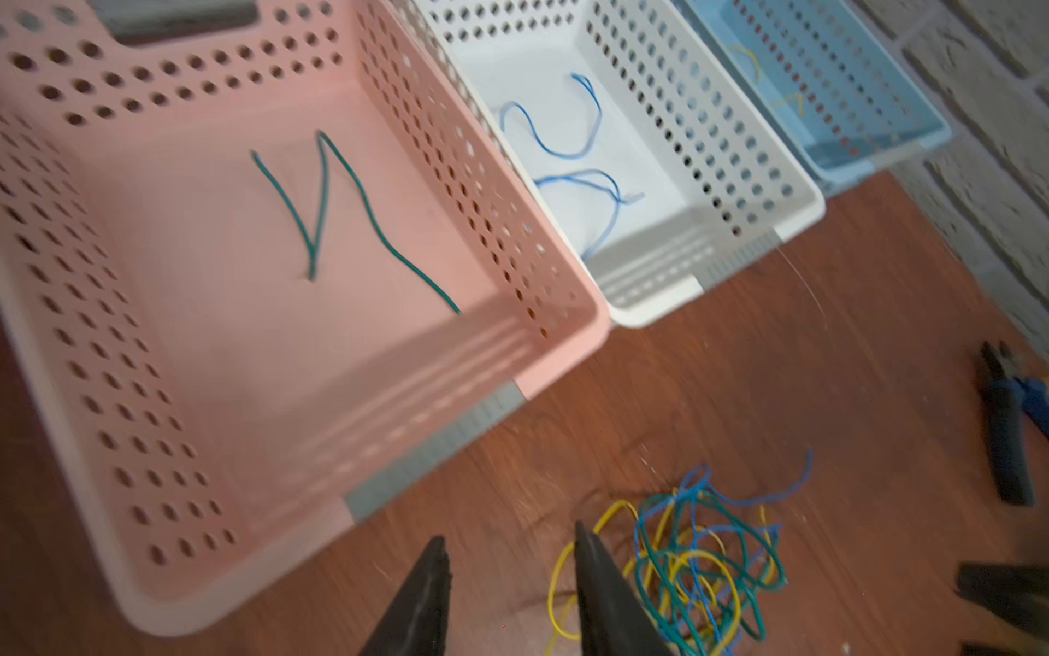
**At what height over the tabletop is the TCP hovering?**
Approximately 13.8 cm.

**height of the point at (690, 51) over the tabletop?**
Approximately 7.4 cm.

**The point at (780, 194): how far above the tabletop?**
Approximately 6.5 cm.

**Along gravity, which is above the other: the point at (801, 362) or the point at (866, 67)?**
The point at (866, 67).

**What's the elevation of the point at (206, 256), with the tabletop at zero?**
Approximately 0.0 cm.

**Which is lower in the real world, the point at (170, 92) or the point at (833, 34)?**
The point at (170, 92).

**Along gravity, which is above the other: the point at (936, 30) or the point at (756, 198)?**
The point at (936, 30).

